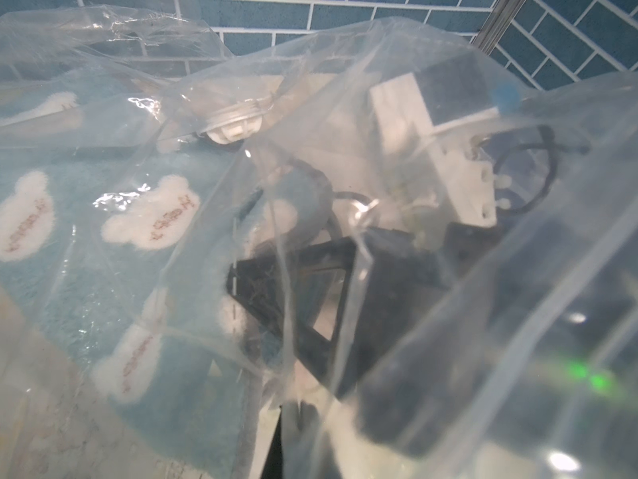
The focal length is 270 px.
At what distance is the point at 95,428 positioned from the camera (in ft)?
0.659

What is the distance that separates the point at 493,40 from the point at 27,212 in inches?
32.65

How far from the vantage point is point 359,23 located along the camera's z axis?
502 mm

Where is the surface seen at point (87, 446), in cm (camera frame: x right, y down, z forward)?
(-18.7, 15.6, 19.6)

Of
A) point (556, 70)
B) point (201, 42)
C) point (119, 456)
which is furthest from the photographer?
point (556, 70)

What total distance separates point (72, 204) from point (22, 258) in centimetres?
4.4

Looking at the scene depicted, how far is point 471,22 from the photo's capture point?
60.4cm

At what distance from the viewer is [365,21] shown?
50.5cm

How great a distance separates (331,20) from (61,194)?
49.2 centimetres

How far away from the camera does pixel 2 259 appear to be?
0.499ft

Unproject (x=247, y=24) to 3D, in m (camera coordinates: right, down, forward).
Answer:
(-0.117, -0.321, 0.434)

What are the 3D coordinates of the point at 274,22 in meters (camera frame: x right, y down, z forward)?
(-0.074, -0.331, 0.447)

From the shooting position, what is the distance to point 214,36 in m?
0.428

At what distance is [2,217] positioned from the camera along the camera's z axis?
14.9 cm

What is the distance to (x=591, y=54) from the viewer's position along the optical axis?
0.516 metres

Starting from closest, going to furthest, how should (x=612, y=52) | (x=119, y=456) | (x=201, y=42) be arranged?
(x=119, y=456) < (x=201, y=42) < (x=612, y=52)

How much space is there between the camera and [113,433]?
202 mm

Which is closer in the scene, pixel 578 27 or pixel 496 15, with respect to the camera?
pixel 578 27

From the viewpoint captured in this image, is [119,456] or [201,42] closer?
[119,456]

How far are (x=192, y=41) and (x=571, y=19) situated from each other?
659mm

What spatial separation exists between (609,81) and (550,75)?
10.0cm

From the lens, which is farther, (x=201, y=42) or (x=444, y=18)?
(x=444, y=18)

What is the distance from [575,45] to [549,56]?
0.121 ft
